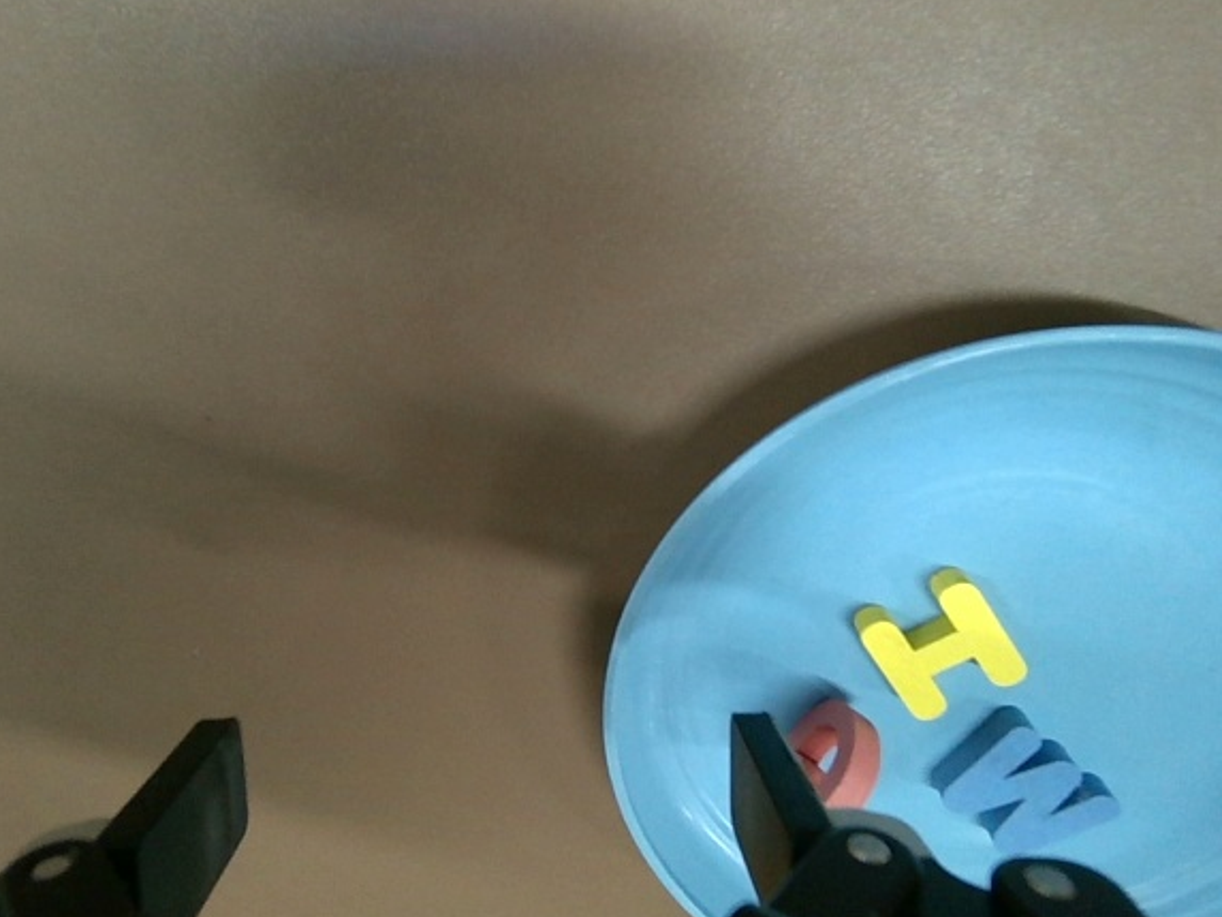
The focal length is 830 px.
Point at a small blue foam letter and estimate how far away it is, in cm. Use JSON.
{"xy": [1020, 783], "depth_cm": 20.8}
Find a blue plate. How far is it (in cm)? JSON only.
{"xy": [1043, 462], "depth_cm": 18.4}
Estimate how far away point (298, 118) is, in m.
0.187
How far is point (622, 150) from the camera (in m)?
0.179
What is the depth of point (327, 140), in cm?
18.7
